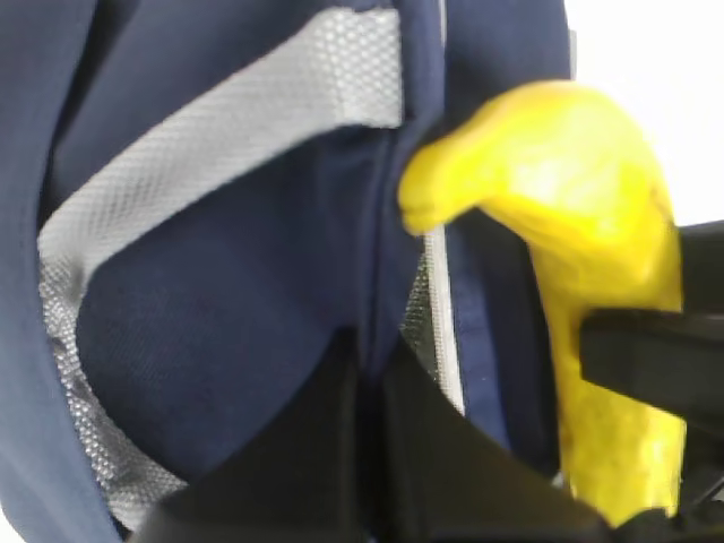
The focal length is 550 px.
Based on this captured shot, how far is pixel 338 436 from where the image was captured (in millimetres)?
76

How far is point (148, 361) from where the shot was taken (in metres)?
0.133

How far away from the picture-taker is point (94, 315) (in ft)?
0.433

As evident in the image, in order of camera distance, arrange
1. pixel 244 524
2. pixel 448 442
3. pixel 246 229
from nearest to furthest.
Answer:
1. pixel 244 524
2. pixel 448 442
3. pixel 246 229

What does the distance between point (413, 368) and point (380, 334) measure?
12 millimetres

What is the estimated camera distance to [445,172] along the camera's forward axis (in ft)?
0.324

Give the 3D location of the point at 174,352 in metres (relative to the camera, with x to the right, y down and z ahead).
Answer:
(-0.045, 0.024, 0.133)

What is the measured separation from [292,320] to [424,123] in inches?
2.25

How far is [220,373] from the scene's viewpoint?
13.3 centimetres

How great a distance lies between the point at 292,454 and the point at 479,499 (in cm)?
2.4

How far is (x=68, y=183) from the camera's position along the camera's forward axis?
12.2 cm

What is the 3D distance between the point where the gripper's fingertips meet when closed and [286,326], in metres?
0.028

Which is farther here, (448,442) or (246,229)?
(246,229)

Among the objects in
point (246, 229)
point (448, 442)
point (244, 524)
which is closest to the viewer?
point (244, 524)

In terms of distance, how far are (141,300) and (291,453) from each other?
77 millimetres

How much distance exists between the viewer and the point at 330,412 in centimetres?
8.3

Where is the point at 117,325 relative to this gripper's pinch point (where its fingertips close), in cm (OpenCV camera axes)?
(-6.0, -1.5, 1.2)

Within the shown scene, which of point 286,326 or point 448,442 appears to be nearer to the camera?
point 448,442

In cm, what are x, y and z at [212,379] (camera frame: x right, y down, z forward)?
(-3.6, 3.0, 13.3)

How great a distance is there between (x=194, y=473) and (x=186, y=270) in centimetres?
4.8

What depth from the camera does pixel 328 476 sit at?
65 mm

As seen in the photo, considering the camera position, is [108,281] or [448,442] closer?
[448,442]

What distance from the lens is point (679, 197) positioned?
0.476 m

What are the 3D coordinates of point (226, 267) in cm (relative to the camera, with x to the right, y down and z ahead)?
(-3.2, 0.4, 13.2)

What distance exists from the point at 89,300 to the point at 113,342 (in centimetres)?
1.1
